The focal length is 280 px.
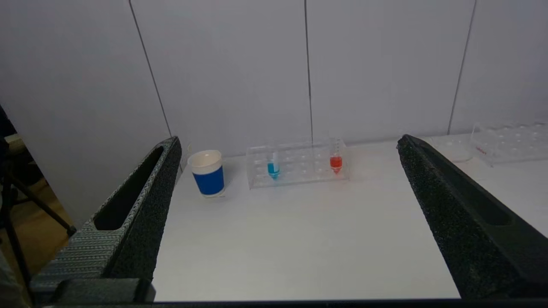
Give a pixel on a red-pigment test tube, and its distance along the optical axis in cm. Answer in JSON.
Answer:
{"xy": [335, 158], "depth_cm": 63.6}

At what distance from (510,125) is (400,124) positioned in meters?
0.242

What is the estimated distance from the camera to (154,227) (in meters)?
0.089

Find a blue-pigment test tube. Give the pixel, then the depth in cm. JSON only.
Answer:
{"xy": [273, 168], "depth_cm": 65.2}

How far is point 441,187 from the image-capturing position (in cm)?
8.8

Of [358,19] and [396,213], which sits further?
[358,19]

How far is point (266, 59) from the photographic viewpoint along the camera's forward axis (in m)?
0.687

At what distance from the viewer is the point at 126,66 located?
0.696m

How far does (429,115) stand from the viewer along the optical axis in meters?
0.761

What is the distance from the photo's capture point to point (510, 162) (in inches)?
24.55

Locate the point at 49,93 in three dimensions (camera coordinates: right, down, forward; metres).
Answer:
(-0.589, -0.156, 0.726)

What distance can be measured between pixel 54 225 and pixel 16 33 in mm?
1747

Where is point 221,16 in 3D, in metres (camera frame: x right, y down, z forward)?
(-0.117, -0.315, 0.641)

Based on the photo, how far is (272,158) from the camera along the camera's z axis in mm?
665

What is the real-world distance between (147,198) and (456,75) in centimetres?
83.6

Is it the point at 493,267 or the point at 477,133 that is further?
the point at 477,133

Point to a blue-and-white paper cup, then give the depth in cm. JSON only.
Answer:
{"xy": [207, 173], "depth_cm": 60.6}

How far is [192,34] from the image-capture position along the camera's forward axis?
2.161 ft

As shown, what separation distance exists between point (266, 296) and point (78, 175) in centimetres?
77.2

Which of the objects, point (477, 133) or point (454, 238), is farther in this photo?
point (477, 133)
